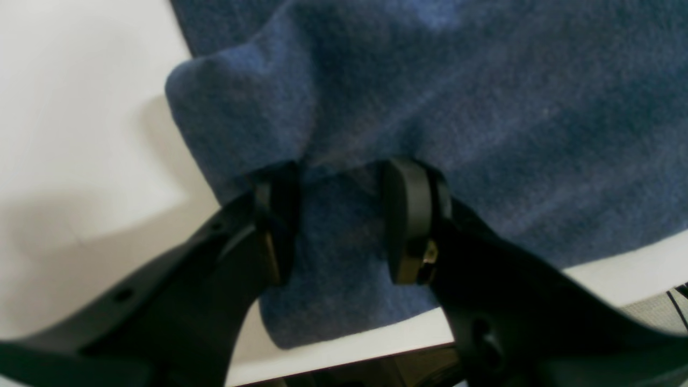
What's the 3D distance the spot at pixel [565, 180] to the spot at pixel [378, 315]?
9.1 centimetres.
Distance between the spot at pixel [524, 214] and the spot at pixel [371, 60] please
8.4 centimetres.
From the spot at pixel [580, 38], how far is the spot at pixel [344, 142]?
9.6 centimetres.
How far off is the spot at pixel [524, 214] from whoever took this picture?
11.5 centimetres.
